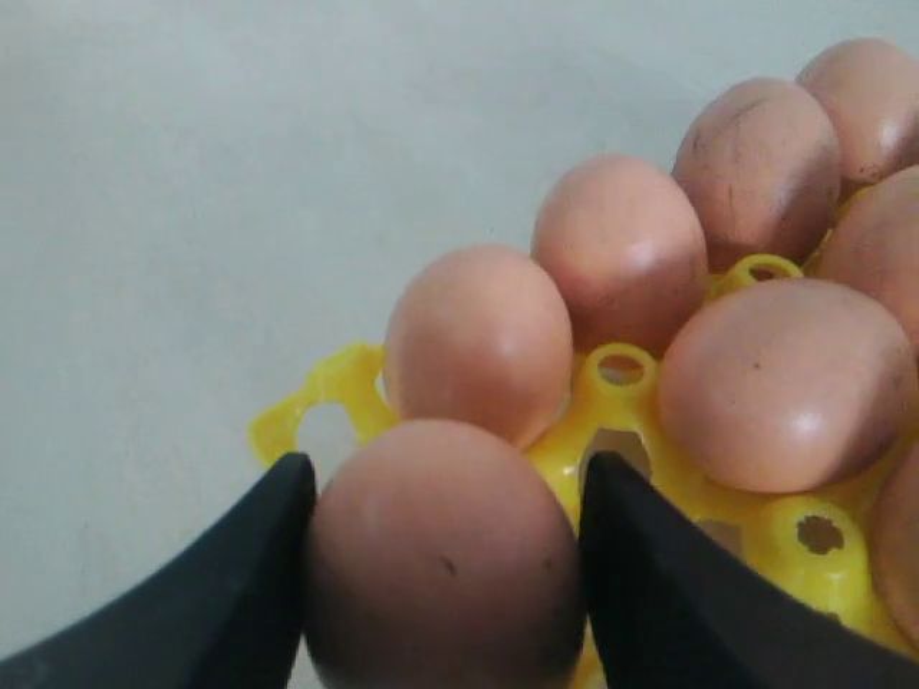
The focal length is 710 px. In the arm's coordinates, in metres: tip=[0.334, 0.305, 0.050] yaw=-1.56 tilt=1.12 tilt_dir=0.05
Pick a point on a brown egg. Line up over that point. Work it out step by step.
Brown egg: pixel (442, 561)
Going straight down, the gripper lands at: (454, 501)
Offset right in the picture ≈ 0.000 m
Offset up in the picture ≈ -0.020 m
Picture right, in the arm's axes = (cos(yaw), sin(yaw)) = (cos(-1.56), sin(-1.56)) = (0.011, -1.000)
Picture up, in the arm's axes = (-sin(yaw), cos(yaw)) = (1.000, 0.011)
Move = offset right · picture right + offset up · picture up = 0.000 · (0.011, -1.000) + (-0.020) · (1.000, 0.011) = (-0.020, 0.000) m
Target = tip + move = (0.334, 0.305) + (-0.020, 0.000) = (0.314, 0.305) m
Distance to move = √((-0.020)² + 0.000²) = 0.02000 m
Lined up to begin with (within 0.02 m)? 0.02000 ≥ 0.02, so no
